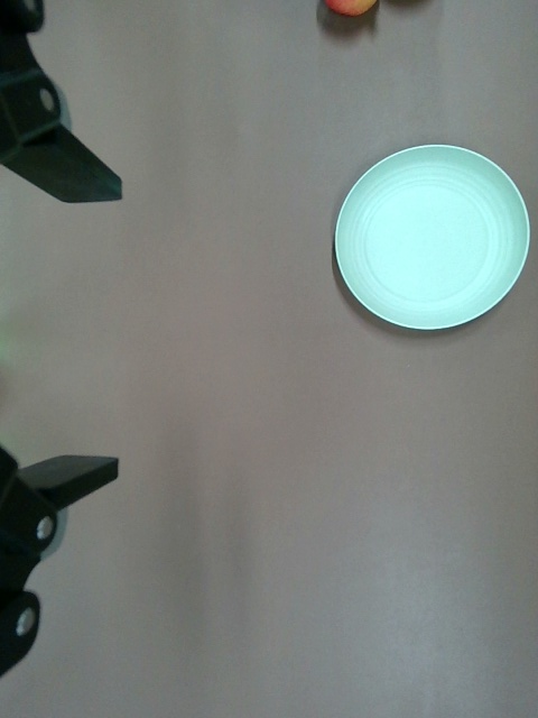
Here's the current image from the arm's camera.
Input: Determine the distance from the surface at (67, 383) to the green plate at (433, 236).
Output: Looks like 54.9 centimeters.
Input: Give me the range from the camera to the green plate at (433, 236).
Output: The green plate at (433, 236) sits about 54.7 centimeters away.
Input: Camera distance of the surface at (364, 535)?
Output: I'd say 55.9 centimeters.
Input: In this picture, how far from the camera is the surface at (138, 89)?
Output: Looks like 62.8 centimeters.
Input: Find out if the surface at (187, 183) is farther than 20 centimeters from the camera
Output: Yes.
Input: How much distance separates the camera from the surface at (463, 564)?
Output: Around 53.7 centimeters.
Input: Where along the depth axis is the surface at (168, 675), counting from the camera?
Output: 60.3 centimeters or so.
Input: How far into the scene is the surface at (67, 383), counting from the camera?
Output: It's about 64.1 centimeters away.
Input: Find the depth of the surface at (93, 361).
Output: Maybe 63.4 centimeters.
